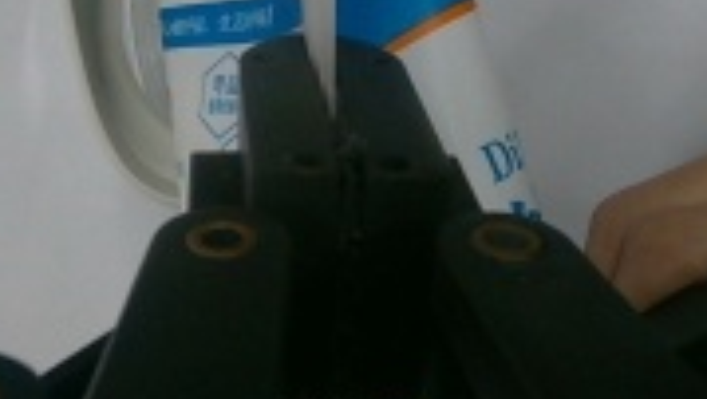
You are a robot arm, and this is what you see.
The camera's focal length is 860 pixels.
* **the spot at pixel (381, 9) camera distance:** 14.3 cm
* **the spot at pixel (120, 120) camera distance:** 16.2 cm
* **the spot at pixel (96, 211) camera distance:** 26.0 cm
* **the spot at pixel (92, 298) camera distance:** 26.2 cm
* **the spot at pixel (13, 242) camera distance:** 25.7 cm
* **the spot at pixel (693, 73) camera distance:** 28.2 cm
